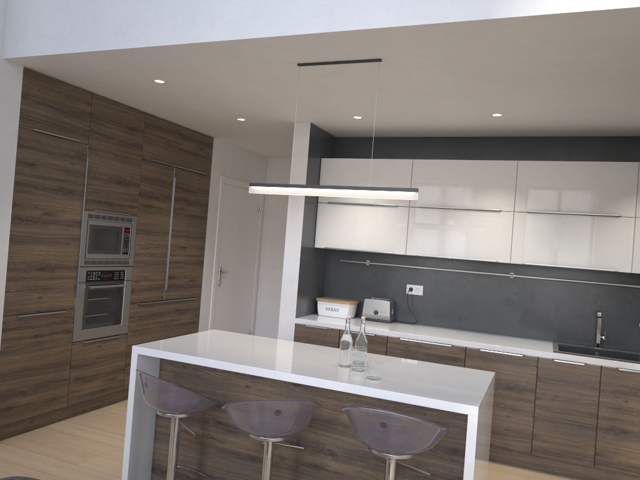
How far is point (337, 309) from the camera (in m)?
4.92
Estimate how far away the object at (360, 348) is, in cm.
280.7
